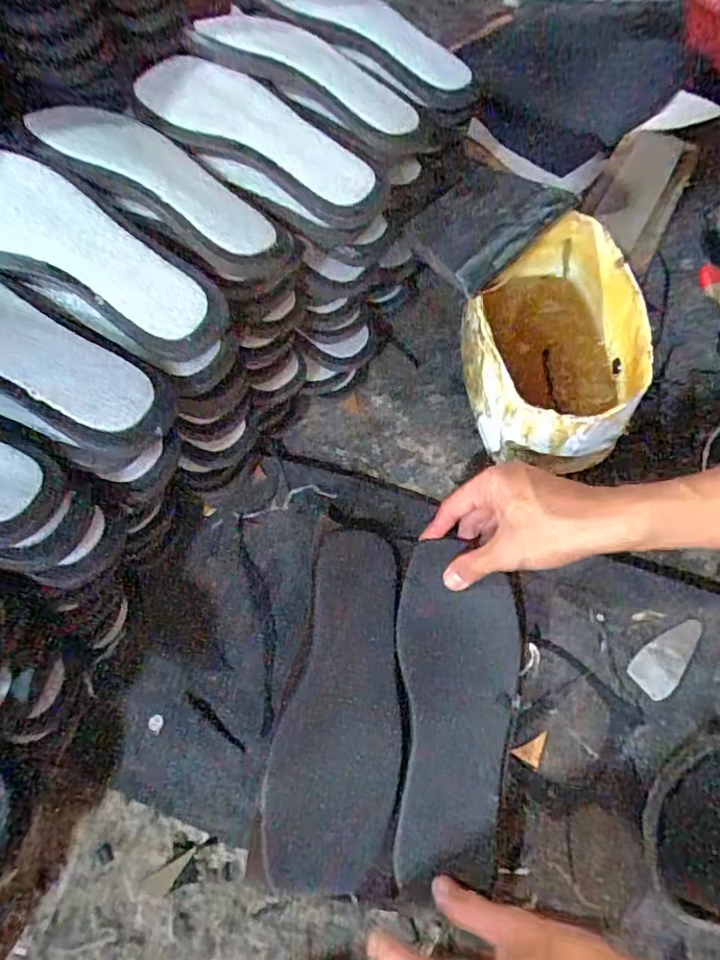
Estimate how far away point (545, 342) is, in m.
0.442
